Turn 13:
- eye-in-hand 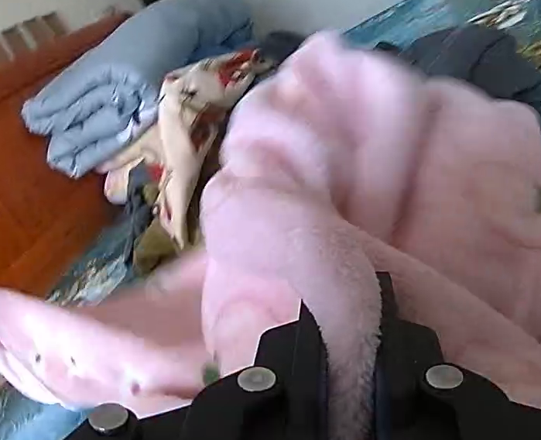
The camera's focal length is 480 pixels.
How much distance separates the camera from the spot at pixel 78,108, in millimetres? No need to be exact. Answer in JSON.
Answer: {"estimate_mm": 1128}
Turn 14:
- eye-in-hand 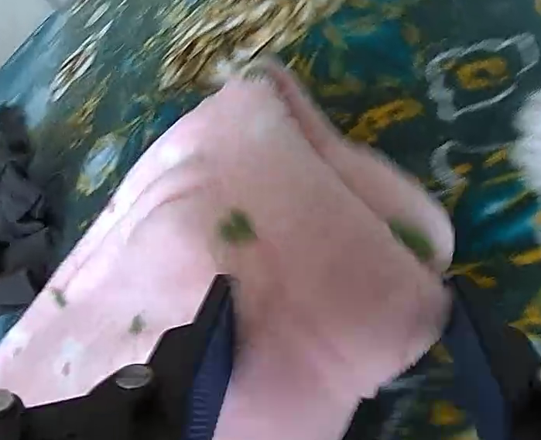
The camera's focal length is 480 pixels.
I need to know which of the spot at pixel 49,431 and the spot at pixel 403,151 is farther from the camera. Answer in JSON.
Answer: {"estimate": "spot at pixel 403,151"}
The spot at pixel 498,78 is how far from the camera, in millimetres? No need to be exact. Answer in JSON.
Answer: {"estimate_mm": 187}
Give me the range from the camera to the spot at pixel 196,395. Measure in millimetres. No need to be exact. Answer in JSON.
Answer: {"estimate_mm": 87}
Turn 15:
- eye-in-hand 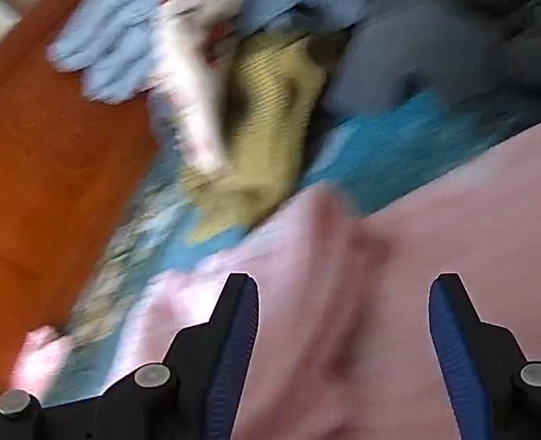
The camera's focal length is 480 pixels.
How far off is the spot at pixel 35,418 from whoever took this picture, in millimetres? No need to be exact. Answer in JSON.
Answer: {"estimate_mm": 73}
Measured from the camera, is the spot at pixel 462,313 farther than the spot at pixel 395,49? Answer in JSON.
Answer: {"estimate": false}
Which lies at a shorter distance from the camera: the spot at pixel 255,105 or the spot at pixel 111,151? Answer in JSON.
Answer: {"estimate": "spot at pixel 255,105"}
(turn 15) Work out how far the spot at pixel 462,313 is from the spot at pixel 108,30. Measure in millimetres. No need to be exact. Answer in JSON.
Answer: {"estimate_mm": 1138}
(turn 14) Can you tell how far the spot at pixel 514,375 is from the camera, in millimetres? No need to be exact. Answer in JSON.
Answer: {"estimate_mm": 76}
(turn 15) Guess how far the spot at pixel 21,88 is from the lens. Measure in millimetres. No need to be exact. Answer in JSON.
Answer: {"estimate_mm": 1137}
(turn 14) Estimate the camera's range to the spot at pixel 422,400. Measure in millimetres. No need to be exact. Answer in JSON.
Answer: {"estimate_mm": 148}
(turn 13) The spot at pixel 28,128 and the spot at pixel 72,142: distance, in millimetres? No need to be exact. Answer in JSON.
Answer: {"estimate_mm": 184}
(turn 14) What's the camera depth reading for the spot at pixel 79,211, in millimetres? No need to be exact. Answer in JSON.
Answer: {"estimate_mm": 396}
